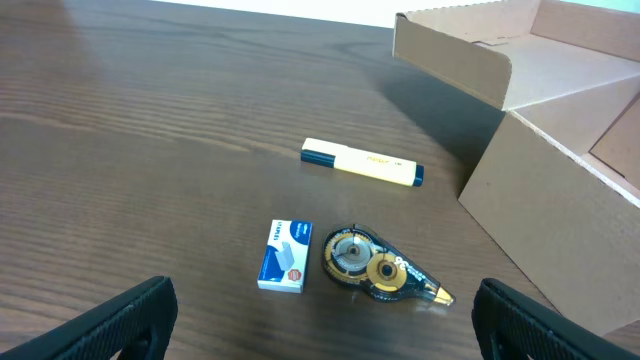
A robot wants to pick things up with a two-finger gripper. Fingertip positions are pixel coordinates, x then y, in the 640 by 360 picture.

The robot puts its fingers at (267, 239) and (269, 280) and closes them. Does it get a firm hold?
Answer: No

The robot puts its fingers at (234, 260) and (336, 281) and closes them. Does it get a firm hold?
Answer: Yes

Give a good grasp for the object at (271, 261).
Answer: [[251, 254], [322, 263]]

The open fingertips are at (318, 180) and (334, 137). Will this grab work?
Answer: Yes

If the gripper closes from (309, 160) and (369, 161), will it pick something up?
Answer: No

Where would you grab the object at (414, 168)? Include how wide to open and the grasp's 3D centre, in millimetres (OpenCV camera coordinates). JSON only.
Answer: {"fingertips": [[326, 180], [350, 143]], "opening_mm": 58, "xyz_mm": [17, -19, 316]}

